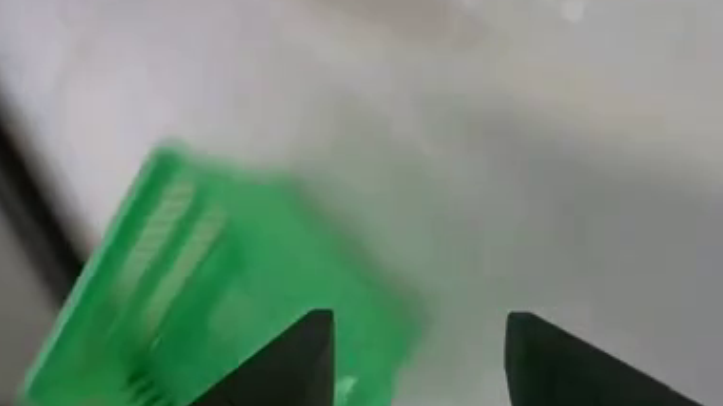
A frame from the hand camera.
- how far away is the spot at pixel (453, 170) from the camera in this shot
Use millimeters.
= 218
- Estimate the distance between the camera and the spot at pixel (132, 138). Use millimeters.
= 292
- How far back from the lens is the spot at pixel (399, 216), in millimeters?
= 231
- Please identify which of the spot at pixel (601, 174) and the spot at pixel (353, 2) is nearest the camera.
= spot at pixel (601, 174)
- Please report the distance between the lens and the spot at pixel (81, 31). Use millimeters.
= 297
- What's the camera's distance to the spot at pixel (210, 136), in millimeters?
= 268
